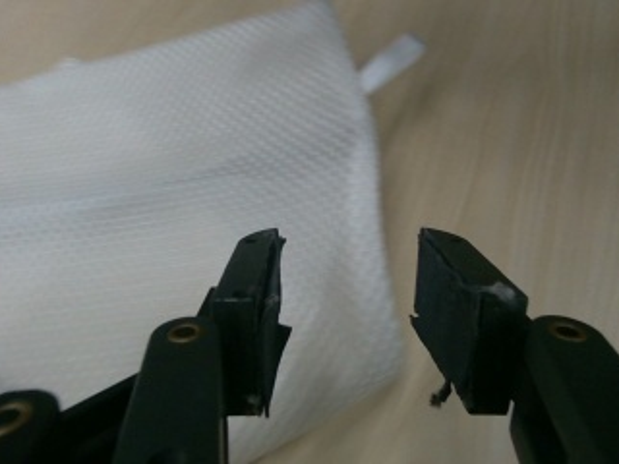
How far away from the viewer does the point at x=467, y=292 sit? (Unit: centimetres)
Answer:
7.2 centimetres
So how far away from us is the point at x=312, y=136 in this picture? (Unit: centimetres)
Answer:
18.5 centimetres
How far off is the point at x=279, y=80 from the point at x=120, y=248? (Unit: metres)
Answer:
0.105 metres
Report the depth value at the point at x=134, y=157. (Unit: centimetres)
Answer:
18.8 centimetres
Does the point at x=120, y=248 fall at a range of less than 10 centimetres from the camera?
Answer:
No
